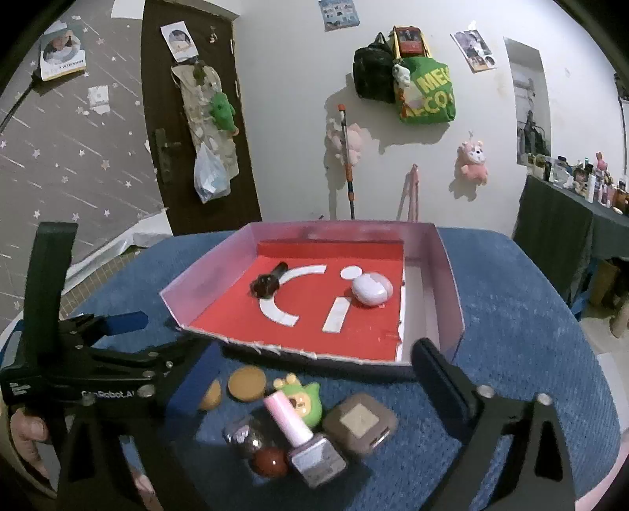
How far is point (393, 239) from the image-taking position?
14.02 inches

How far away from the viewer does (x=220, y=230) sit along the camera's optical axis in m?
1.300

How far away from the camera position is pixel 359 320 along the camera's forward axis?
27.3 centimetres

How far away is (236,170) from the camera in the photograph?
4.439ft

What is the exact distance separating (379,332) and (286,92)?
1.526 m

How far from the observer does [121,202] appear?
637 mm

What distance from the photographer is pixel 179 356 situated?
0.130m

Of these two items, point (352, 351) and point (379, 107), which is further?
point (379, 107)

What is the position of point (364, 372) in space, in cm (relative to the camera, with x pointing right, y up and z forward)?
(4.4, -8.9, 20.0)

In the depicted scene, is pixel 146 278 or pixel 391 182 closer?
pixel 146 278

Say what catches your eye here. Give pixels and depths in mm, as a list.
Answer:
- nail polish (305, 440): 135 mm

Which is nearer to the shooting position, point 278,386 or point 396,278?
point 278,386

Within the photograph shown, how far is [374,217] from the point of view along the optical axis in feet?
4.890

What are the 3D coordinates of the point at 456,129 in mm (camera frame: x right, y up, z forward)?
(807, 821, 1019)

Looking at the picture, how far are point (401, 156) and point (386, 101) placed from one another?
34.7 centimetres

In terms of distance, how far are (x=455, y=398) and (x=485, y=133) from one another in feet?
5.101

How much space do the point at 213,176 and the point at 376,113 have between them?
3.140ft

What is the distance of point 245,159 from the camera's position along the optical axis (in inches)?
56.72
